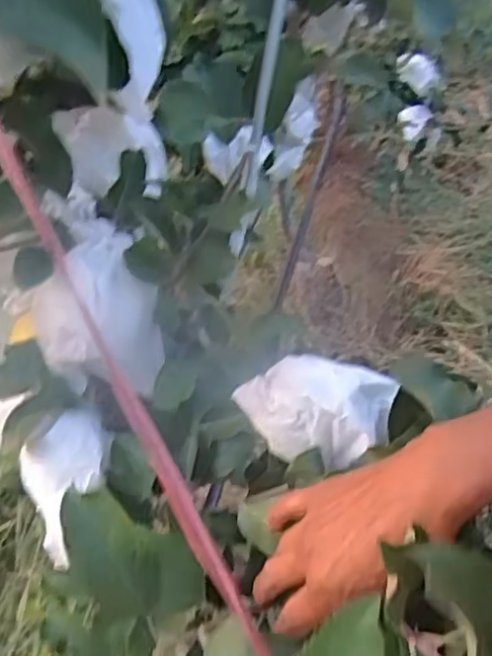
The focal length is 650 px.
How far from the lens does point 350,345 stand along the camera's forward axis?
1.52 meters

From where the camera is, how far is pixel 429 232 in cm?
193.2

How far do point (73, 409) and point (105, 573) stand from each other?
0.16 metres

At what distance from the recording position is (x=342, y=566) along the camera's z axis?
1.112 feet

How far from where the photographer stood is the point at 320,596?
347 mm

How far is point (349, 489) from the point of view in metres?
0.36

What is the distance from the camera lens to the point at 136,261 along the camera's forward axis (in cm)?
47.4

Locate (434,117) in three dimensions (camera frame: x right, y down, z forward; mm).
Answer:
(442, -493, 1565)

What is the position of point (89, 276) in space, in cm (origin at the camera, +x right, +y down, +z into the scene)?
(-10.7, -3.5, 45.3)

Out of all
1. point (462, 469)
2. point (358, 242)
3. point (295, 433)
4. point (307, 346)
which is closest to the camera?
point (462, 469)

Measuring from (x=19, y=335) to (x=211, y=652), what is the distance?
30.1cm

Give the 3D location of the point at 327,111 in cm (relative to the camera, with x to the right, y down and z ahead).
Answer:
(21.4, -56.6, 175.5)

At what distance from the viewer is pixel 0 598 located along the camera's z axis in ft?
3.85

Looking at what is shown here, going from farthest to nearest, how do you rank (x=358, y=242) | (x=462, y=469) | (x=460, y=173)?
(x=460, y=173), (x=358, y=242), (x=462, y=469)

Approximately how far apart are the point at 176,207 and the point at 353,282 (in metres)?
1.24

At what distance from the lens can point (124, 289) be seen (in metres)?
0.45

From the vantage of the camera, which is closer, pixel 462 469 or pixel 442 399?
pixel 462 469

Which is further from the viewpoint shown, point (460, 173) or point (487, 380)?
point (460, 173)

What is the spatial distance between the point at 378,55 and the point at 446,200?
1.929ft

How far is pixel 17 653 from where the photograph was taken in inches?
41.15

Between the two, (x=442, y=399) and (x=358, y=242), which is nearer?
(x=442, y=399)

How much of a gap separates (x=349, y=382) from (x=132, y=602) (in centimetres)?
19.4

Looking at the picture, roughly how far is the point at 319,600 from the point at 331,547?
0.03 meters
